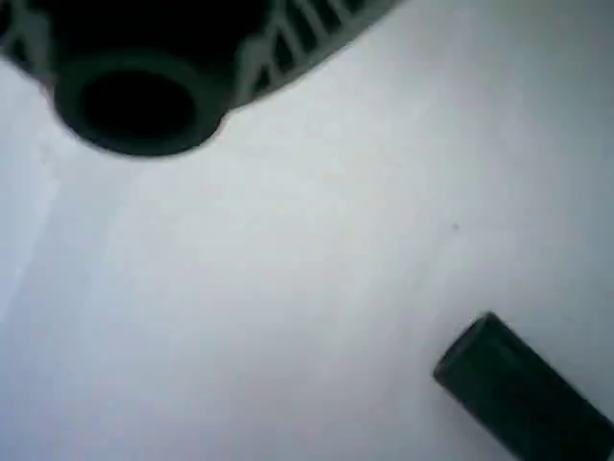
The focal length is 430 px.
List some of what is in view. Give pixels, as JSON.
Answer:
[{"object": "black sleeve", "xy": [523, 392]}]

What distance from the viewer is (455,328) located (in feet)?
0.793
